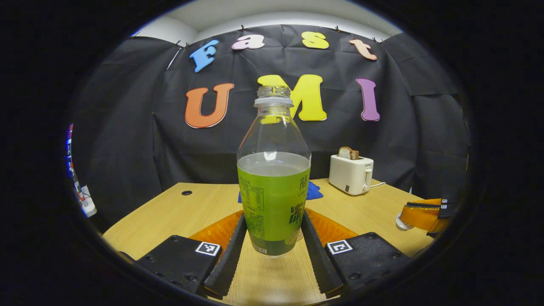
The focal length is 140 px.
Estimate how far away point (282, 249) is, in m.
0.11
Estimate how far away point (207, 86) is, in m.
0.61
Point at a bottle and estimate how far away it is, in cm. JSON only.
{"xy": [273, 153], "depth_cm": 8.8}
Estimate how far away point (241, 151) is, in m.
0.10
